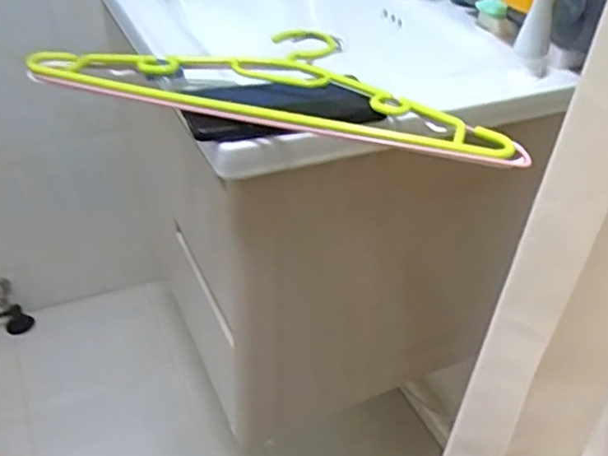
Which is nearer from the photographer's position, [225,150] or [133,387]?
[225,150]

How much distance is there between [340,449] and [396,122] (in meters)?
0.82

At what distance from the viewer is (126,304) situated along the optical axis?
4.824 ft

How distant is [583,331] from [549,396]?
0.06 m

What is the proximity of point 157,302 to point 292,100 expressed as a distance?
103.4cm

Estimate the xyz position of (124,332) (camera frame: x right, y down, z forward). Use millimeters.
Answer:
(-417, 243, 1469)

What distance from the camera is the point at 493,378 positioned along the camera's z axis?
1.504 feet

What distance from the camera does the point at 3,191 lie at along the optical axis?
1.35 meters

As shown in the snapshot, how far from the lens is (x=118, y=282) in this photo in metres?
1.48

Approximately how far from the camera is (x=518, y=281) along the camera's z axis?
1.329 feet

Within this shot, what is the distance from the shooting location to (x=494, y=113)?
573 millimetres

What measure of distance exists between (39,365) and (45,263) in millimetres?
238

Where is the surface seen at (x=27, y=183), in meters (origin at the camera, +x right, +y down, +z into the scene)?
(-0.589, -0.094, 1.354)

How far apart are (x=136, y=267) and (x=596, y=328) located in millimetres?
1246

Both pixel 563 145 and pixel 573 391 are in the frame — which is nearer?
pixel 563 145

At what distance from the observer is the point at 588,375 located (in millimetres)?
373

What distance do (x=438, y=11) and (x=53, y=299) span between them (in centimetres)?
109.8

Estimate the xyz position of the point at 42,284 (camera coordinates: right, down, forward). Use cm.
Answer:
(-59.5, 12.8, 144.4)

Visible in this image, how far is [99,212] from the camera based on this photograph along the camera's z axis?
1410mm

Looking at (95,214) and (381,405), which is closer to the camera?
(381,405)

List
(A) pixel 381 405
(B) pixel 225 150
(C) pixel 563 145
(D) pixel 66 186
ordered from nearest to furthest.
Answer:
(C) pixel 563 145 → (B) pixel 225 150 → (A) pixel 381 405 → (D) pixel 66 186

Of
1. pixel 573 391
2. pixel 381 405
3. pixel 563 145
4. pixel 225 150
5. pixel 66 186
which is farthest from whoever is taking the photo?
pixel 66 186

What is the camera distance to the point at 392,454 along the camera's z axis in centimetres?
116.6
